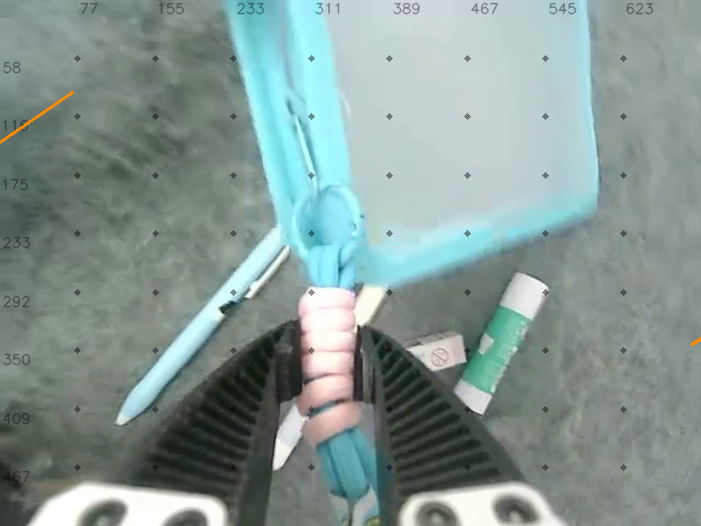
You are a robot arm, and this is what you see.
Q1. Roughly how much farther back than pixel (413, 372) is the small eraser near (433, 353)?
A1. Roughly 17.0 centimeters.

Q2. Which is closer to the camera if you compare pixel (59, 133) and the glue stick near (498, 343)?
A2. Pixel (59, 133).

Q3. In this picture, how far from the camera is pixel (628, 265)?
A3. Roughly 31.7 centimeters.

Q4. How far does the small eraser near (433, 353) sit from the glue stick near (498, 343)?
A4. Roughly 3.8 centimeters.

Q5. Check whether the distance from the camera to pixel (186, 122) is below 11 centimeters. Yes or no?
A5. No.

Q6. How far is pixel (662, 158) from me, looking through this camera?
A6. Roughly 32.0 centimeters.

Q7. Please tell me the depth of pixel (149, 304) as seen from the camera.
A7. Roughly 25.3 centimeters.

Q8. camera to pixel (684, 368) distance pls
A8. Roughly 32.8 centimeters.

